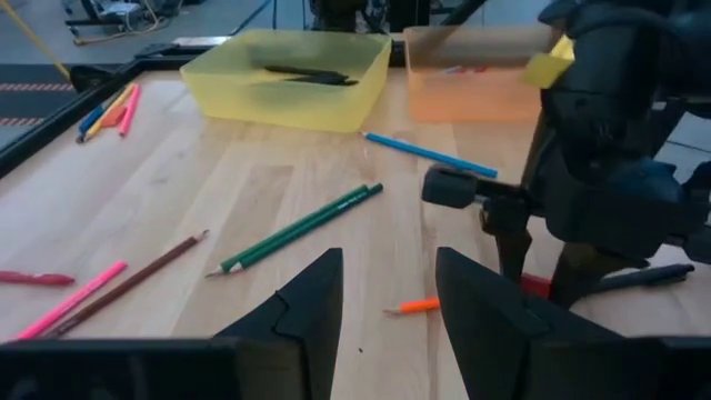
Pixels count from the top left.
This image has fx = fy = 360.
Q1. find the forward offset of the blue pencil at pixel [428, 153] from the fingertips along the approach axis
Measure in cm.
A1. Roughly 31.0 cm.

Q2. how much do we shift the wrist sideways to center the fingers on the blue pencil at pixel [428, 153]
Measure in cm.
A2. Right: 6.9 cm.

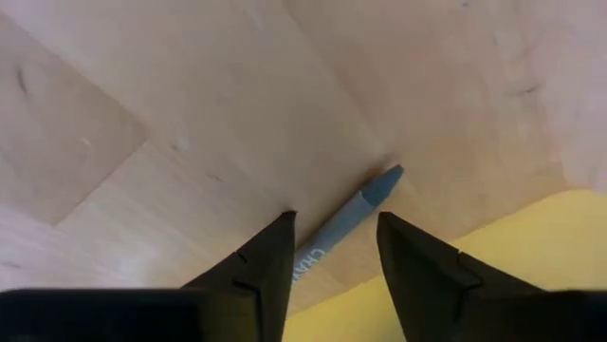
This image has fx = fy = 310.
Q3. how much do we shift the wrist sideways to center the fingers on the grey-blue crayon
Measure in cm.
A3. Right: 0.6 cm.

